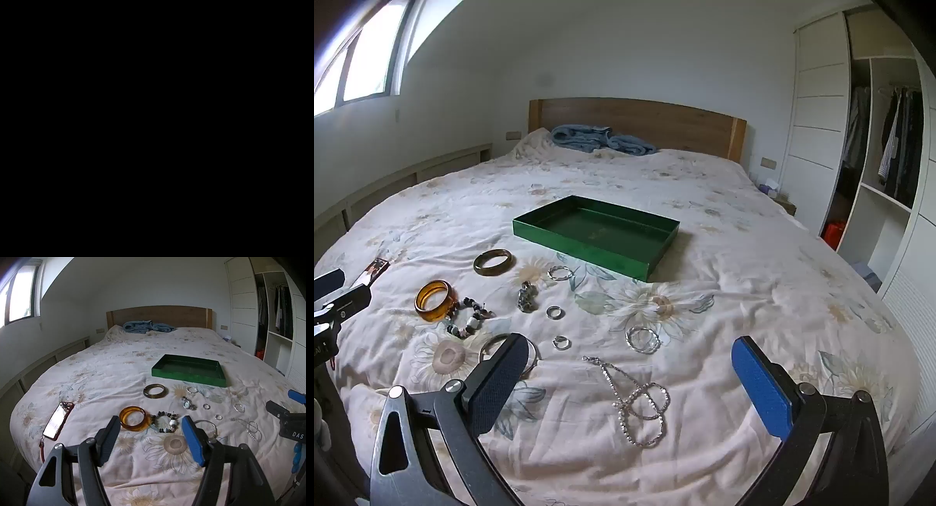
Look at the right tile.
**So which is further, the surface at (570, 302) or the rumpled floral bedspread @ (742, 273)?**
The rumpled floral bedspread @ (742, 273).

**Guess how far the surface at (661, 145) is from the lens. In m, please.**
1.757 metres.

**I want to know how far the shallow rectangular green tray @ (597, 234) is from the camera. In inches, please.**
20.1 inches.

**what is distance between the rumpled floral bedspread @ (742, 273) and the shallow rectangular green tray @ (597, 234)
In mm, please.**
307 millimetres.

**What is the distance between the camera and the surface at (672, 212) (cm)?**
67.6 centimetres.

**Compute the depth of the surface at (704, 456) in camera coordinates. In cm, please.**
16.2 centimetres.

